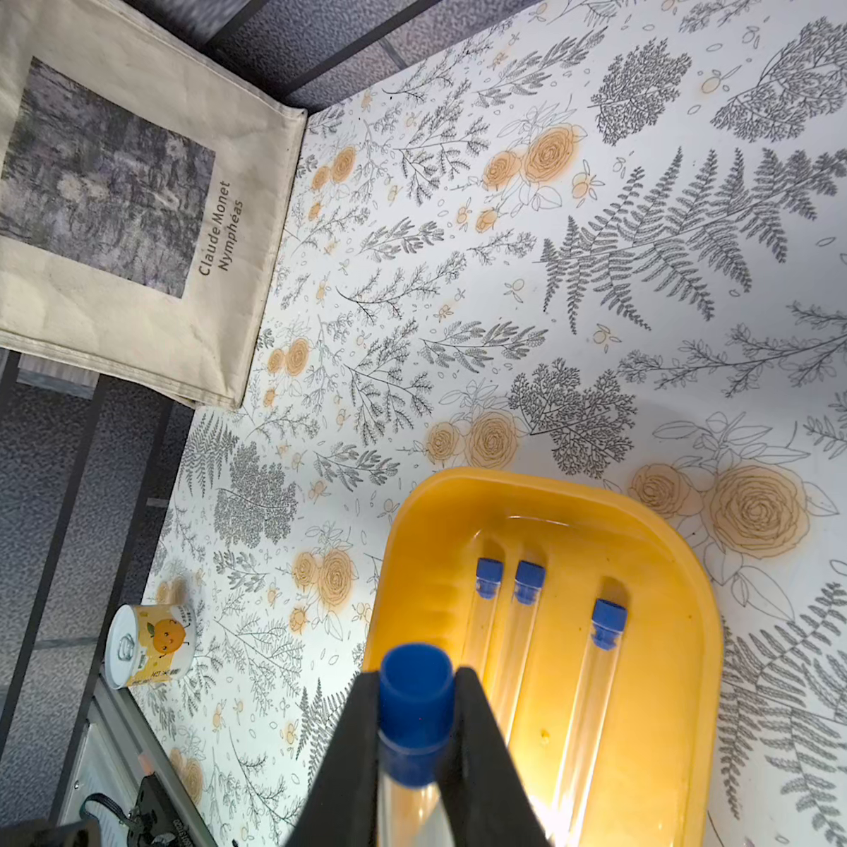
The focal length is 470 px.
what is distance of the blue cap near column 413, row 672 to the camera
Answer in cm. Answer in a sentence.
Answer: From where the picture was taken, the blue cap near column 413, row 672 is about 8.6 cm away.
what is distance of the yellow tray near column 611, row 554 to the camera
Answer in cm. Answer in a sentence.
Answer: From where the picture was taken, the yellow tray near column 611, row 554 is about 24.9 cm away.
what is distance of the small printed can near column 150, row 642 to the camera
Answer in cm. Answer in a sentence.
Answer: From where the picture was taken, the small printed can near column 150, row 642 is about 47.8 cm away.
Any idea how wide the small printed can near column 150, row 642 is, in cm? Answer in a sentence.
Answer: In reality, the small printed can near column 150, row 642 is 8.7 cm wide.
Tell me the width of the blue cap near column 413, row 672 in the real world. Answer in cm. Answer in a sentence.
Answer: The span of the blue cap near column 413, row 672 from edge to edge is 1.3 cm.
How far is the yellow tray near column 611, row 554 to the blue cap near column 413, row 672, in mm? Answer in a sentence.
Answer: The distance of the yellow tray near column 611, row 554 from the blue cap near column 413, row 672 is about 196 mm.
